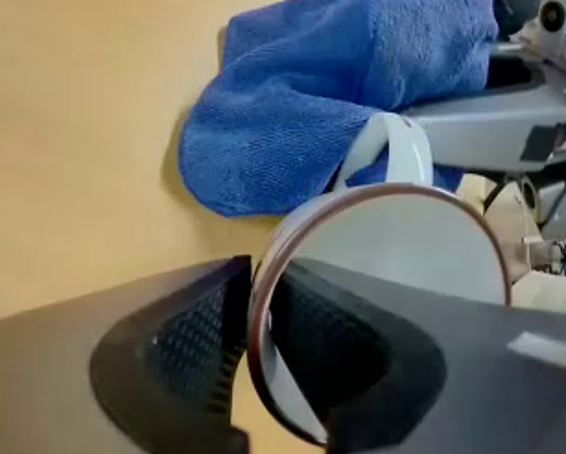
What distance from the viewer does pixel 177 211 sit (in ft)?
0.441

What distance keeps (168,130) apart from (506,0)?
8.480 ft

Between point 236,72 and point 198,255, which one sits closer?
point 236,72

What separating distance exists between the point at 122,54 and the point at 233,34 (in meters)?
0.067

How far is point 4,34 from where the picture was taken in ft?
0.258

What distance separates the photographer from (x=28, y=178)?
9.8 centimetres

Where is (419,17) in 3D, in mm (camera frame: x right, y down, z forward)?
(69, -93, 100)

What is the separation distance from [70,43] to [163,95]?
5.9 cm

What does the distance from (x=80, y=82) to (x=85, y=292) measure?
0.334 ft

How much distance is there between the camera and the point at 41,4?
0.085 m

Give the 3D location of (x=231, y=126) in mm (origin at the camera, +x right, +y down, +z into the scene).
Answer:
(-24, -46, 123)

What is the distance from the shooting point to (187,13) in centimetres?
12.8

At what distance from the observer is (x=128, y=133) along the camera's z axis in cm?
11.9

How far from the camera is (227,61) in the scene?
0.455ft

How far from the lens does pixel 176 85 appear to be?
130 mm
